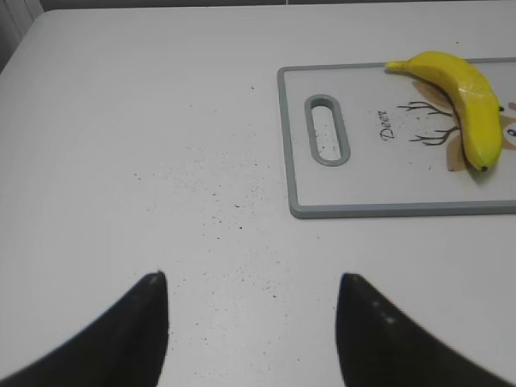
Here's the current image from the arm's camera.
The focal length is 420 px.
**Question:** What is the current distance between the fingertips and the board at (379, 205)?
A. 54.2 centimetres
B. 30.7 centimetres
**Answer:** B.

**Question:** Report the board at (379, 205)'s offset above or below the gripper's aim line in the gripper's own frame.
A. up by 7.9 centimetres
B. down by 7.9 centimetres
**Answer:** B.

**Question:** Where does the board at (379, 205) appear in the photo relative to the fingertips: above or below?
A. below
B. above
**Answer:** B.

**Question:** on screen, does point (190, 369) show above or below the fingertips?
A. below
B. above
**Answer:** A.

